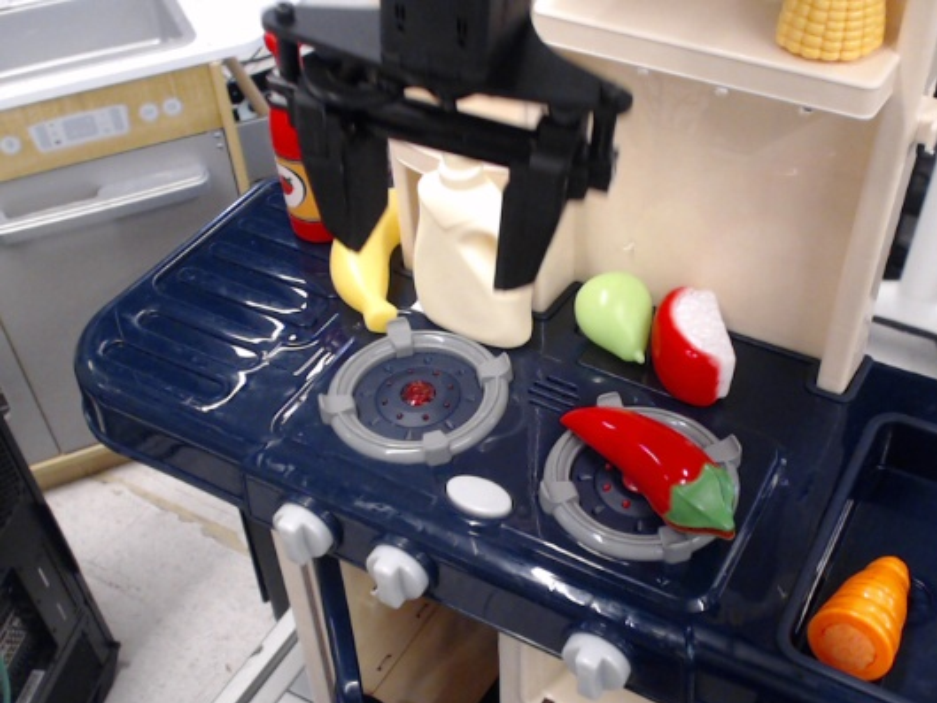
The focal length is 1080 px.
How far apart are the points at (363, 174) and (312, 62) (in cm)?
3.9
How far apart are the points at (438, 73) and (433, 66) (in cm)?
0.2
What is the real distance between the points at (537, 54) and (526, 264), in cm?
5.9
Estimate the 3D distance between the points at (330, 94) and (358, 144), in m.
0.022
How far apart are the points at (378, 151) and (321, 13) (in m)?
0.049
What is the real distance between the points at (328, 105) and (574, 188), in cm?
7.1
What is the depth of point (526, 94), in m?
0.281
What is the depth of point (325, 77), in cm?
29.5
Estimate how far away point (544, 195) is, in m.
0.293
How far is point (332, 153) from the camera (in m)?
0.304
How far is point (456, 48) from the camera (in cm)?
26.9
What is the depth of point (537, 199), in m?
0.295
